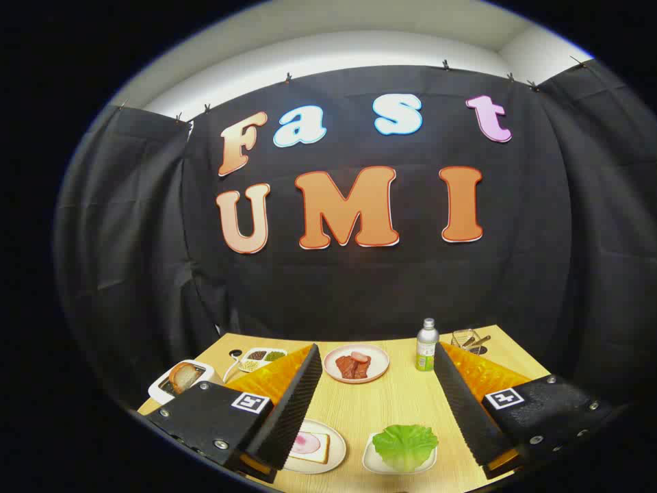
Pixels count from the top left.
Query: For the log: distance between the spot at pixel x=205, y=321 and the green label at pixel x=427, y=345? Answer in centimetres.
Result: 110.2 centimetres
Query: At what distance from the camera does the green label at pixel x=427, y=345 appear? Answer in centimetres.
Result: 47.3 centimetres
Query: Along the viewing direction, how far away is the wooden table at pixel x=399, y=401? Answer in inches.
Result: 15.7 inches
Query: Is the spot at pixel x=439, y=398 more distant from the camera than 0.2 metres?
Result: yes
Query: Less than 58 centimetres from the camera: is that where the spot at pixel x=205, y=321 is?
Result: no
